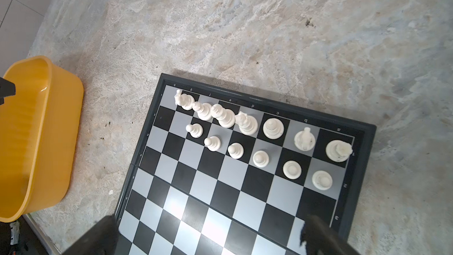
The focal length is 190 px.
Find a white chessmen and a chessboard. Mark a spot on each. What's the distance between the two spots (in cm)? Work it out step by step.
White chessmen: at (303, 140), depth ≈ 18.2 cm
Chessboard: at (212, 213), depth ≈ 21.3 cm
Gap across the image ≈ 11.6 cm
Depth gap = 21.3 - 18.2 = 3.1 cm
Straight-line distance = sqrt(gap across the image^2 + depth gap^2) = sqrt(11.6^2 + 3.1^2) = 12.0 cm
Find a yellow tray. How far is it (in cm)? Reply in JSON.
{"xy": [24, 173], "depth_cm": 38.9}
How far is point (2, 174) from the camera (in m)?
0.36
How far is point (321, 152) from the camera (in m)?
0.18
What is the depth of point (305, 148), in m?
0.18
